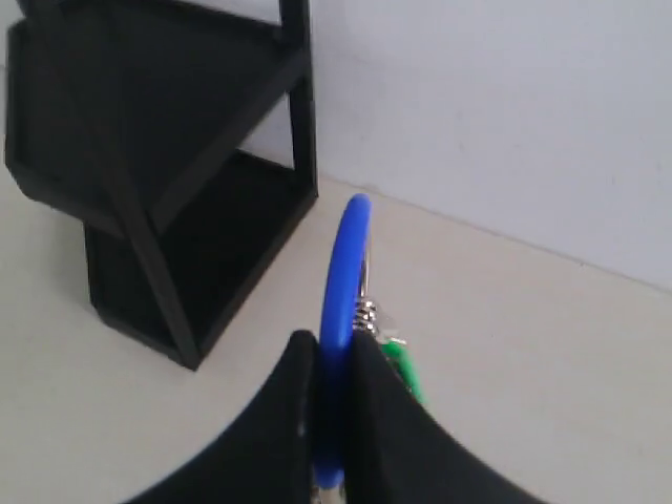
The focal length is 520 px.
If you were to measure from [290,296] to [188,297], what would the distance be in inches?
3.60

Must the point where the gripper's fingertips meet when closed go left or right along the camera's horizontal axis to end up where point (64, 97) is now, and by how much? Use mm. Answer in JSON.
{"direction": "left", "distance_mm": 116}

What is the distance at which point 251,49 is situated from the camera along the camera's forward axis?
41.9 centimetres

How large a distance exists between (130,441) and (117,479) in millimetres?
27

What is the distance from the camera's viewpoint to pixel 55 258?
1.697ft

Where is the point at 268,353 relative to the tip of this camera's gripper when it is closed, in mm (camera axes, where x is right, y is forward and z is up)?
(-56, 325, -73)

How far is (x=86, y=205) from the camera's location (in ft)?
1.014

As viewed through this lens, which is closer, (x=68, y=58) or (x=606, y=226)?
(x=68, y=58)

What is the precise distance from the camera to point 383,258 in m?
0.512

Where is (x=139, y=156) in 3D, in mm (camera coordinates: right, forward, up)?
(-127, 337, 48)

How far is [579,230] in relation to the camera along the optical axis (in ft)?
1.590

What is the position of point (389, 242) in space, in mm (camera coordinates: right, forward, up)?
(56, 527, -11)

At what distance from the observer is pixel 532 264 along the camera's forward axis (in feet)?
1.663

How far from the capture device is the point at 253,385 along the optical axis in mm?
425

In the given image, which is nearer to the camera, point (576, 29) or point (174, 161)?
point (174, 161)

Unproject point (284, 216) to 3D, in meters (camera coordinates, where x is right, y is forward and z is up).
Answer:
(-0.052, 0.528, 0.015)

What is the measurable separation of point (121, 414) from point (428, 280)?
0.944 ft

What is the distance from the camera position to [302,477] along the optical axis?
0.065 m

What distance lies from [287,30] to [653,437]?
1.384 feet

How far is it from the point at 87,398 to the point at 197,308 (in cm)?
10.9

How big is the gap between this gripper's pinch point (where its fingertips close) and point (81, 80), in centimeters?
18.6

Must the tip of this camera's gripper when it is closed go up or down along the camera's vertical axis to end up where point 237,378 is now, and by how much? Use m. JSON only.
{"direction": "down", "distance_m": 0.090}

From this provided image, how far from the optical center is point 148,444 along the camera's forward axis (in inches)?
15.56

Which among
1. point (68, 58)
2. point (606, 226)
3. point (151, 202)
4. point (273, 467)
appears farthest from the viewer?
point (606, 226)

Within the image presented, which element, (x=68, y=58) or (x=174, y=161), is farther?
(x=174, y=161)

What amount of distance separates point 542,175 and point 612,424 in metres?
0.208

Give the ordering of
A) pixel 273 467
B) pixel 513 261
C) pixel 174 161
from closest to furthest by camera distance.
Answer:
pixel 273 467, pixel 174 161, pixel 513 261
